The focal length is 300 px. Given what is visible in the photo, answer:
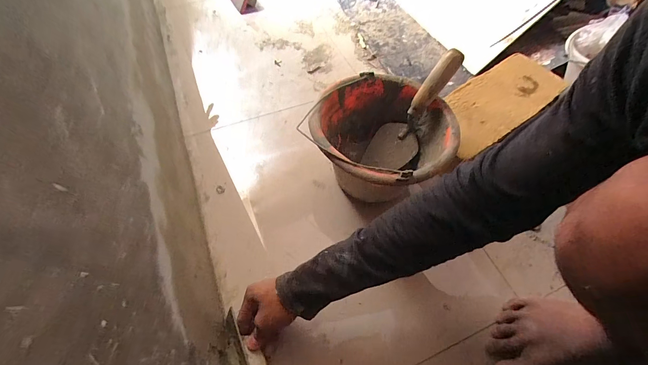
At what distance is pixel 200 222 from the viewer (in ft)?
1.862

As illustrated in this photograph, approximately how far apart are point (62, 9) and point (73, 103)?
115 millimetres

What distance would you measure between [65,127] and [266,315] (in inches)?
11.96

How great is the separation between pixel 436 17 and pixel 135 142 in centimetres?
111.4

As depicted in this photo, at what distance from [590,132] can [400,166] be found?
35.0 centimetres

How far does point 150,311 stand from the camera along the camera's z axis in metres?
0.264

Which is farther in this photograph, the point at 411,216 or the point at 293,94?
the point at 293,94

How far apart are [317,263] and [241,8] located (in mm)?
872

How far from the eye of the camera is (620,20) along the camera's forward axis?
0.632m

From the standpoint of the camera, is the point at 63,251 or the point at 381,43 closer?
the point at 63,251

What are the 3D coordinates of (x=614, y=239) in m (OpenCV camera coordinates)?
(0.181, 0.035, 0.187)

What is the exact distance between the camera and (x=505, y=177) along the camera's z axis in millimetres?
308

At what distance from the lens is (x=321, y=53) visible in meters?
0.832

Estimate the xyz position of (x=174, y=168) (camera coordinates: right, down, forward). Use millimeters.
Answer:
(-252, -24, 515)

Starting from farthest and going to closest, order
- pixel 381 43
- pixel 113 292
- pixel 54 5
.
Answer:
1. pixel 381 43
2. pixel 54 5
3. pixel 113 292

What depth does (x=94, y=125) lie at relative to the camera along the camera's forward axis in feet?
0.936

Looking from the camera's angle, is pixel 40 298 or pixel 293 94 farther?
pixel 293 94

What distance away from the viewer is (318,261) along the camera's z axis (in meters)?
0.406

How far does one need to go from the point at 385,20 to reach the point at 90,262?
0.967 metres

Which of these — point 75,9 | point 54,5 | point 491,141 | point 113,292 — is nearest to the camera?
point 113,292

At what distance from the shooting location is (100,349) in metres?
0.185

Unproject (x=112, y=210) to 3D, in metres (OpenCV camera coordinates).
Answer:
(-0.179, 0.024, 0.259)

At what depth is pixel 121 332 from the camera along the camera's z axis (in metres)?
0.208
